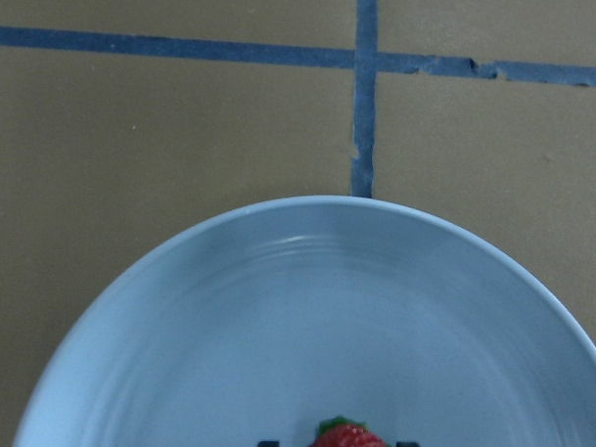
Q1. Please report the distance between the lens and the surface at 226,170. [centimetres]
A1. 19.4

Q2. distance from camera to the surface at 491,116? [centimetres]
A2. 20.0

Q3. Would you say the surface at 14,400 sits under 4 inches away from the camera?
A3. No

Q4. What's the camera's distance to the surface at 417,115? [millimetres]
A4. 199

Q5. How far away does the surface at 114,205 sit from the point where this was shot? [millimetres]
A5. 190

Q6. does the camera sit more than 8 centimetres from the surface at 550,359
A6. Yes

